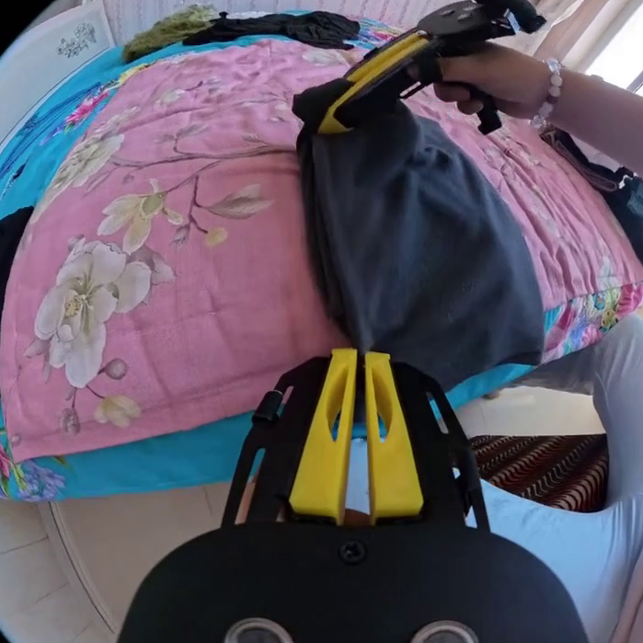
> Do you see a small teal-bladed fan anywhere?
no
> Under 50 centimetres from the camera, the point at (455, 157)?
yes
